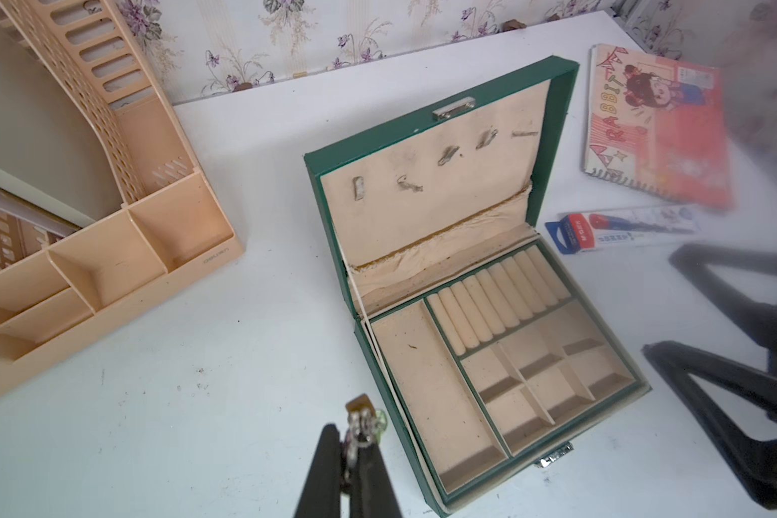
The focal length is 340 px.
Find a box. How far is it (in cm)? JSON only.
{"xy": [500, 363], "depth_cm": 33.7}
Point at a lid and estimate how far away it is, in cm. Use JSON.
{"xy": [430, 189], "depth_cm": 31.1}
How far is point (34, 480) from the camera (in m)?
0.34
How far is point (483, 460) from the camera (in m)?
0.31
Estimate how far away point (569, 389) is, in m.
0.32
